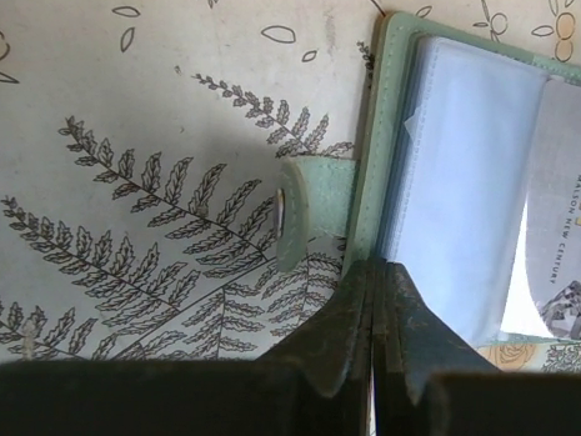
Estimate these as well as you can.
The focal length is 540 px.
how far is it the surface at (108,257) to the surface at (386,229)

7.2cm

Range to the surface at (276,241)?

14.4cm

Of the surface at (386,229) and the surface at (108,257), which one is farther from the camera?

the surface at (386,229)

